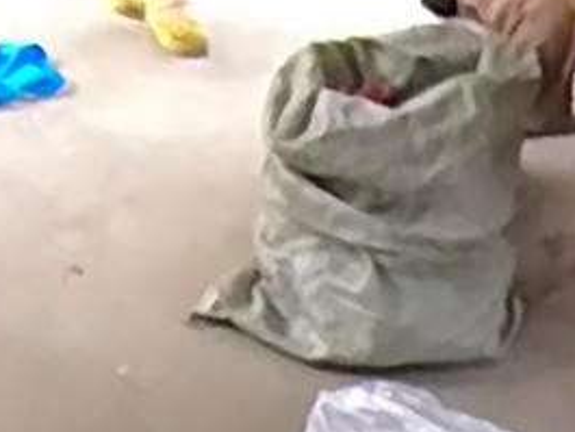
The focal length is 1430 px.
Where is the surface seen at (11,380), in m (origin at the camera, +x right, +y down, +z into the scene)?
(-0.413, 0.248, 2.122)

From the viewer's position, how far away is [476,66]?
247.1cm

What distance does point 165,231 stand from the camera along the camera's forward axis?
7.923 ft

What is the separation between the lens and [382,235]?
2235mm

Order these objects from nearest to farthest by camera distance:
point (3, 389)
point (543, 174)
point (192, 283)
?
point (3, 389) < point (192, 283) < point (543, 174)

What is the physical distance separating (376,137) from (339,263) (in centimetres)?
20.6

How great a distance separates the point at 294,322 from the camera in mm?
2257

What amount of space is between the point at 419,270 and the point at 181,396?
1.360 ft

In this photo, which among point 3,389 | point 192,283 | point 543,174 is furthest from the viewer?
point 543,174

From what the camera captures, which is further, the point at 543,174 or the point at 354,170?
the point at 543,174

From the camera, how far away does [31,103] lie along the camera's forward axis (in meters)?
2.735

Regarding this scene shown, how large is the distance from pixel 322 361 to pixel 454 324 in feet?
0.707

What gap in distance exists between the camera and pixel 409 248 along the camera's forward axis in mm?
2224

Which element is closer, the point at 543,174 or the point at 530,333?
the point at 530,333

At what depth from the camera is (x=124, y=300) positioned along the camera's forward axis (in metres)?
2.282

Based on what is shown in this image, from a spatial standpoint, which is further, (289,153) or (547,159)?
(547,159)

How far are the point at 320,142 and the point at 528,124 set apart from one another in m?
0.408

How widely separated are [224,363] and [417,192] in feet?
1.297

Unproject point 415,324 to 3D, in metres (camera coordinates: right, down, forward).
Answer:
(0.192, 0.165, 2.220)

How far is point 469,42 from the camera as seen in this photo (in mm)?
2508

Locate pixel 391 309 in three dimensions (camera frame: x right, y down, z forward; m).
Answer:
(0.155, 0.141, 2.205)

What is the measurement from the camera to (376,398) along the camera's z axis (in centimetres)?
212.1

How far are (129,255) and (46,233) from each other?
148 mm
